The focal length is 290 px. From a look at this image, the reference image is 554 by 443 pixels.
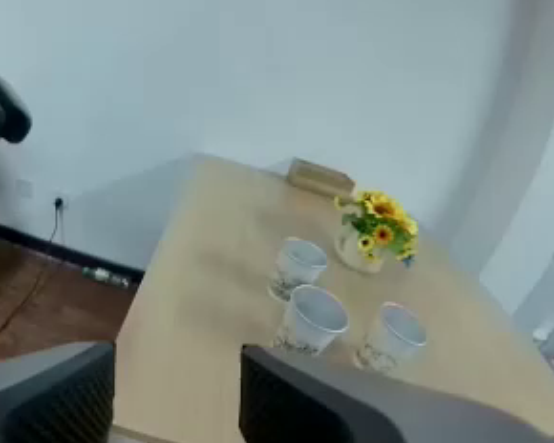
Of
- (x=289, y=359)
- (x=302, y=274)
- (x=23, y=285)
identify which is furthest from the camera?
(x=23, y=285)

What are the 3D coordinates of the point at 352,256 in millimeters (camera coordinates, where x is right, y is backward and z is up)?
(165, -658, -76)

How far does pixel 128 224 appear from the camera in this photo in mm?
1171

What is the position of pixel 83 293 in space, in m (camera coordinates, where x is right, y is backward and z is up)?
(-0.882, -1.124, -0.358)

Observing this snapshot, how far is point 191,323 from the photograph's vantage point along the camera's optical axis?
13.85 inches

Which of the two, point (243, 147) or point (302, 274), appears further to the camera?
point (243, 147)

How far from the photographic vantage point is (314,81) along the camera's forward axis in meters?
1.016

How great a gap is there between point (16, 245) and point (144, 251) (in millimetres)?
764

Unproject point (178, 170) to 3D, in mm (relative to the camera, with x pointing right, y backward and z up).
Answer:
(-384, -1094, 204)

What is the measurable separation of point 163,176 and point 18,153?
725mm

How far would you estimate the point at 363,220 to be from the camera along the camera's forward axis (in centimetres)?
62.2

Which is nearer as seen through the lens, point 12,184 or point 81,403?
point 81,403

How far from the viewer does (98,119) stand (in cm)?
94.5

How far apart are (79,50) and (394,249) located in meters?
1.206

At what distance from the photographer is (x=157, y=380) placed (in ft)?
0.863

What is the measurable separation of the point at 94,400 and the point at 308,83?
110.9 centimetres

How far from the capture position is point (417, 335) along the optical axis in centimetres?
37.8

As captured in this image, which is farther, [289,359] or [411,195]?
[411,195]

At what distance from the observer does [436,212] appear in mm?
1325

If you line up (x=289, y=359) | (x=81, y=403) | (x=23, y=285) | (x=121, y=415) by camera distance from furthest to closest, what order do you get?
(x=23, y=285) → (x=121, y=415) → (x=289, y=359) → (x=81, y=403)

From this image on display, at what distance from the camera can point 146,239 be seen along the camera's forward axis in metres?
1.215

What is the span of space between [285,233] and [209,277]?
0.287 m

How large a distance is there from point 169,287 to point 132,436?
0.698 feet
